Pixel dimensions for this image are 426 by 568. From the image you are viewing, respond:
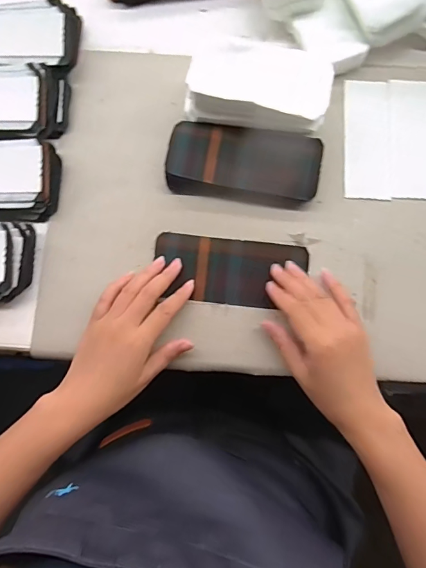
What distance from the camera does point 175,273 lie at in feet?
1.407

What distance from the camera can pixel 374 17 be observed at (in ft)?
1.381

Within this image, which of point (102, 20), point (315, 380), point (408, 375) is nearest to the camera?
point (315, 380)

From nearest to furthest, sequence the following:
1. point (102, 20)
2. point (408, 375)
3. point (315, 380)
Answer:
point (315, 380) → point (408, 375) → point (102, 20)

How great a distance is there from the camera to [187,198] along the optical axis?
44.7cm

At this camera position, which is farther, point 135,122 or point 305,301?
point 135,122

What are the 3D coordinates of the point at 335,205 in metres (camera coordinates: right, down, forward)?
(0.136, -0.088, 0.443)

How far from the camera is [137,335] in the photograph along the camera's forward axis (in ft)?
1.276

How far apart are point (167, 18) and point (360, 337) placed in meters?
0.445

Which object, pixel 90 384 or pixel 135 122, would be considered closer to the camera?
pixel 90 384

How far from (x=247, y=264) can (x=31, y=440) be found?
0.260 m

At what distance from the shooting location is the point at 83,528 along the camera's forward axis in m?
0.269

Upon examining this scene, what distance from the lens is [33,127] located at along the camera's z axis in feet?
1.446

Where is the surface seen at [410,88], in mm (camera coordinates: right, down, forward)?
(233, -232, 459)

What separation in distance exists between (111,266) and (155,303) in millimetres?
69

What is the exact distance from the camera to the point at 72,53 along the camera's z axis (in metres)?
0.456

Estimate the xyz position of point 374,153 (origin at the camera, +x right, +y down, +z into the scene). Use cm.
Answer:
(18.4, -15.0, 44.9)

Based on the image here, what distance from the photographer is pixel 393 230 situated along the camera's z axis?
0.438 m

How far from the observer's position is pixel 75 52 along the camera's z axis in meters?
0.462

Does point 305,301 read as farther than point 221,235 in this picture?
No

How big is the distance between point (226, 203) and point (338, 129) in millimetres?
159

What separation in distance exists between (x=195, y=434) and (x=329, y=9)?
0.507 m

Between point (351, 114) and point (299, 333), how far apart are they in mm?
268
